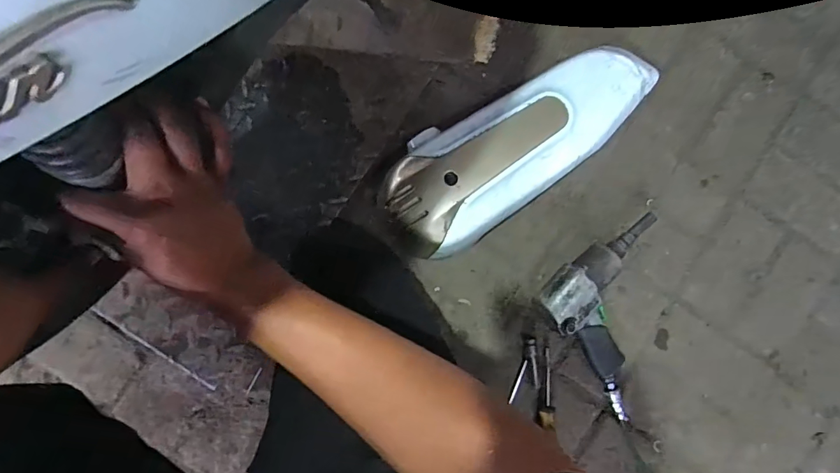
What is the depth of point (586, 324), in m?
0.67
